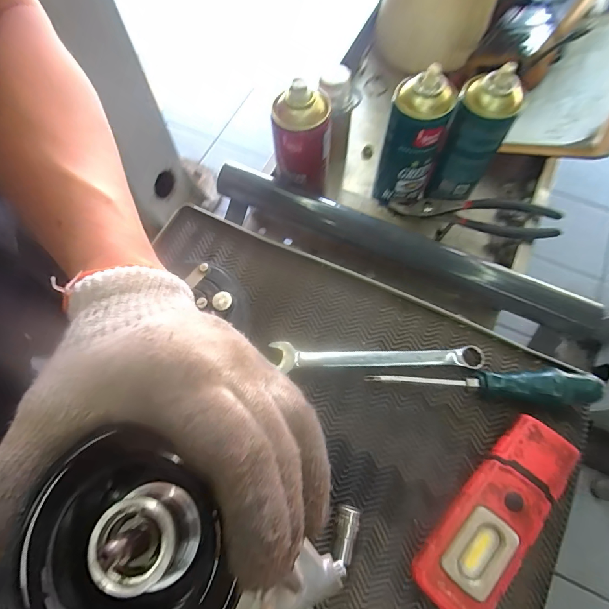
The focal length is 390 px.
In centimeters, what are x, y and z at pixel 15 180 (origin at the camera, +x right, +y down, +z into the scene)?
(-18.6, -7.9, 24.3)

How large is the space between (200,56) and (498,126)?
135.3cm

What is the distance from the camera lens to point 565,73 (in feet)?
1.840

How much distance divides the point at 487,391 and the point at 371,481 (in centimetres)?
12.6

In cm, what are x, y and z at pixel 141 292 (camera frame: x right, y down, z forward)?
(-8.7, -0.6, 20.2)

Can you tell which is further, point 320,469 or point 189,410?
point 320,469

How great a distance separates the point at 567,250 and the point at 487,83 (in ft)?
4.054

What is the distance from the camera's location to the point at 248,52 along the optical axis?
1260 millimetres

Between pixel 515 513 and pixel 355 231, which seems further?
pixel 355 231

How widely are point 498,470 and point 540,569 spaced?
8.5 cm

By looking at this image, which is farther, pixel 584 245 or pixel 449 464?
pixel 584 245

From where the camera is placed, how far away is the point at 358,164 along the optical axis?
0.590 m

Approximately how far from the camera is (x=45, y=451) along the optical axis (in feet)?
0.523

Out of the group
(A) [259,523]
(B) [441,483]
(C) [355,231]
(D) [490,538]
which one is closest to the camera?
(A) [259,523]

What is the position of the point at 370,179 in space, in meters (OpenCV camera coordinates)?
(0.096, -0.183, 0.572)

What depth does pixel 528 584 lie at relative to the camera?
0.303m

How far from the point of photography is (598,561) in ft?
3.240

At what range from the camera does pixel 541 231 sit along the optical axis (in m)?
0.459

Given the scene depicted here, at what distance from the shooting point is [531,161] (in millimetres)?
553

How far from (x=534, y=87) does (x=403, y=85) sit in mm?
289

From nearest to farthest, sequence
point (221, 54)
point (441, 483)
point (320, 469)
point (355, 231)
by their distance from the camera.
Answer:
point (320, 469) < point (441, 483) < point (355, 231) < point (221, 54)

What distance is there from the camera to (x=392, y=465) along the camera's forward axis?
336mm

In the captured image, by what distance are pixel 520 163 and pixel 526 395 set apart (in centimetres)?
36.8
